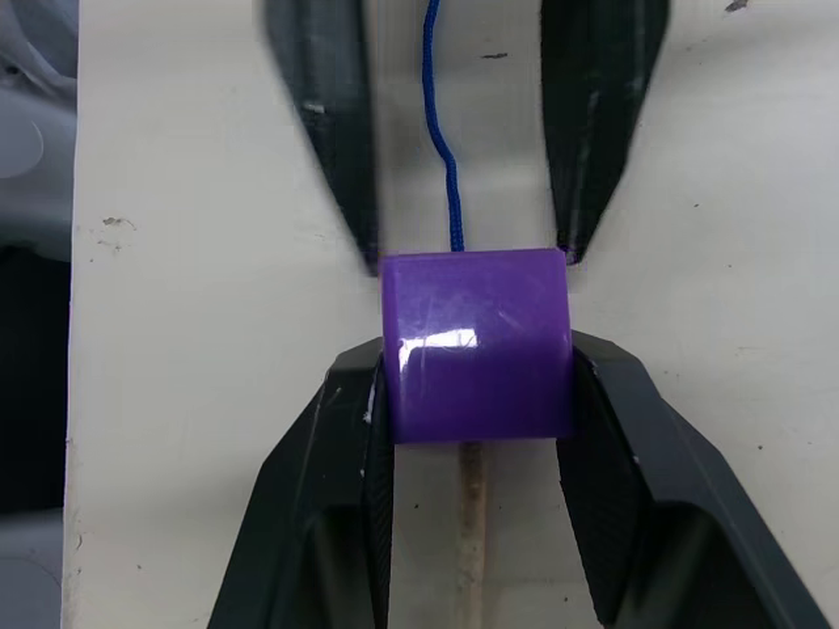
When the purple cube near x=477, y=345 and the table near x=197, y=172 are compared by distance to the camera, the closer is the purple cube.
